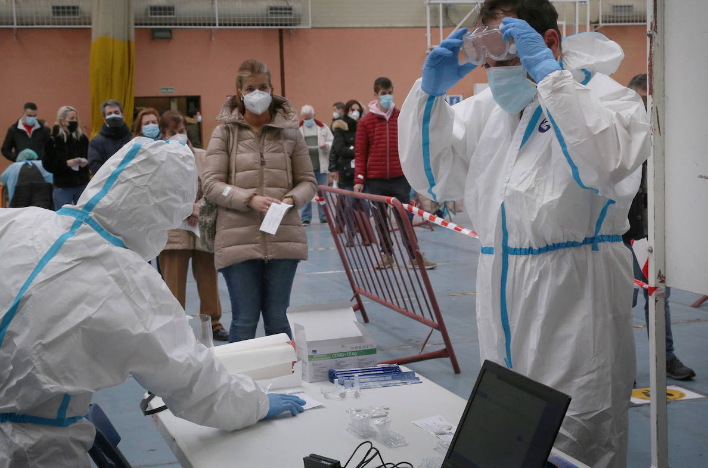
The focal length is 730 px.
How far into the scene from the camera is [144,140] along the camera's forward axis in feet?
5.69

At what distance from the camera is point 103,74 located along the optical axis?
13270mm

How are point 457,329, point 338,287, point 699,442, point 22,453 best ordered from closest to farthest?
point 22,453 < point 699,442 < point 457,329 < point 338,287

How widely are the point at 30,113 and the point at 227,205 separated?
25.7 feet

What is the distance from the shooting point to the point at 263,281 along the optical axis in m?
3.63

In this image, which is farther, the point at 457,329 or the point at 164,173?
the point at 457,329

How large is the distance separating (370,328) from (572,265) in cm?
347

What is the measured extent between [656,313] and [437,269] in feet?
16.6

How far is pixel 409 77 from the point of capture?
53.8 feet

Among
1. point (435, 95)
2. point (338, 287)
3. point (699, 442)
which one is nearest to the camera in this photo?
point (435, 95)

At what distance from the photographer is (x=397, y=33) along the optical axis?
16023 millimetres

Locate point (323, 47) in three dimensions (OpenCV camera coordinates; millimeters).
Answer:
(-669, -4039, 15856)

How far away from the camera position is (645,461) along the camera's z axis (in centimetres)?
308

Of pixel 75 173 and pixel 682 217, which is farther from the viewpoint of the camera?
pixel 75 173

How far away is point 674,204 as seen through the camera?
2370 millimetres

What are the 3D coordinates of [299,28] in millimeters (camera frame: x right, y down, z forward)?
(-1173, -4400, 15664)

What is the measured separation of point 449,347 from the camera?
4.36 meters

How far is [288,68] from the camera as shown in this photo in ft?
51.9

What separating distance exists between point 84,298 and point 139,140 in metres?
0.40

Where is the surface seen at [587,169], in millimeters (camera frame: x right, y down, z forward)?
(571, -157, 1792)

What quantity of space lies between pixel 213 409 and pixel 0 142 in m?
14.8

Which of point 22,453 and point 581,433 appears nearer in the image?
point 22,453

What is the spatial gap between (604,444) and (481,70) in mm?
14889
